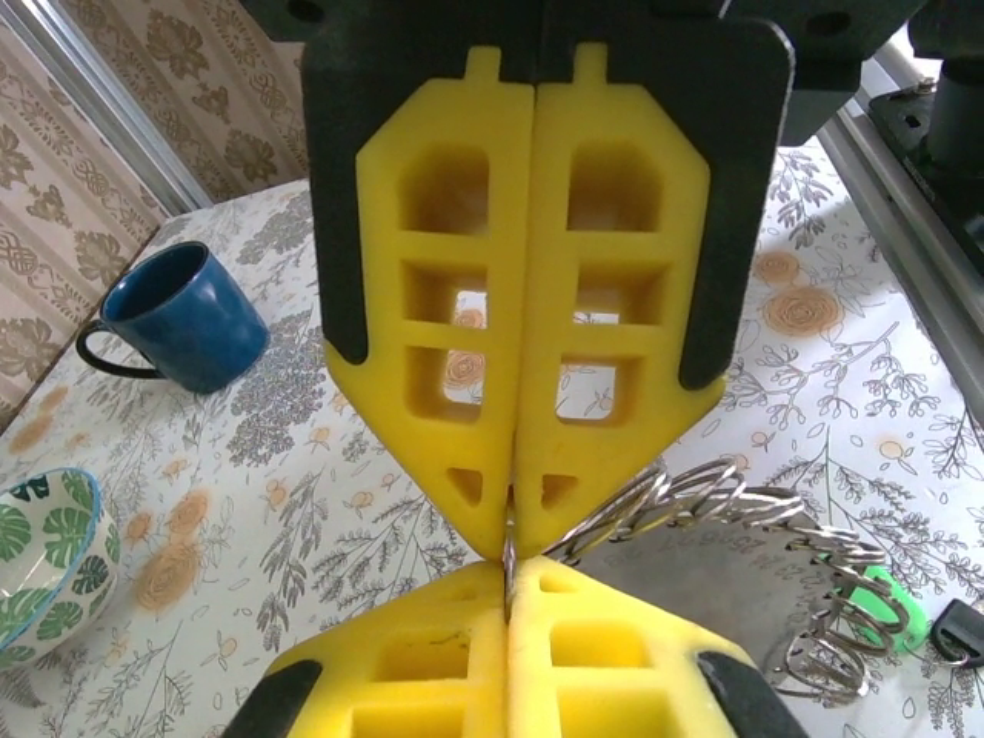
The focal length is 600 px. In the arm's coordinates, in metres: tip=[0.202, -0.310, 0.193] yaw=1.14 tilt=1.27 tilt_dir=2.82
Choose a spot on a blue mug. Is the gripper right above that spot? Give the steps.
Blue mug: at (179, 308)
Going straight down, the gripper lands at: (508, 589)
Error right in the picture ≈ -0.263 m
Error up in the picture ≈ 0.281 m
Picture right, in the arm's axes = (cos(yaw), sin(yaw)) = (cos(1.14), sin(1.14)) = (0.418, 0.909)
Picture up, in the arm's axes = (-sin(yaw), cos(yaw)) = (-0.909, 0.418)
Move = error right × picture right + error up × picture up = -0.263 × (0.418, 0.909) + 0.281 × (-0.909, 0.418) = (-0.365, -0.122) m
Target = tip + move = (0.202, -0.310) + (-0.365, -0.122) = (-0.163, -0.432) m
Length of the move = √((-0.365)² + (-0.122)²) = 0.385 m
Lined up (within 0.02 m)? 0.385 ≥ 0.02, so no
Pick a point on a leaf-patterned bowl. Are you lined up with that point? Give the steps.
Leaf-patterned bowl: at (59, 537)
Going straight down, the gripper lands at: (508, 589)
Error right in the picture ≈ -0.353 m
Error up in the picture ≈ 0.156 m
Picture right, in the arm's axes = (cos(yaw), sin(yaw)) = (cos(1.14), sin(1.14)) = (0.418, 0.909)
Picture up, in the arm's axes = (-sin(yaw), cos(yaw)) = (-0.909, 0.418)
Move = error right × picture right + error up × picture up = -0.353 × (0.418, 0.909) + 0.156 × (-0.909, 0.418) = (-0.289, -0.256) m
Target = tip + move = (0.202, -0.310) + (-0.289, -0.256) = (-0.087, -0.566) m
Length of the move = √((-0.289)² + (-0.256)²) = 0.386 m
Lined up (within 0.02 m)? 0.386 ≥ 0.02, so no
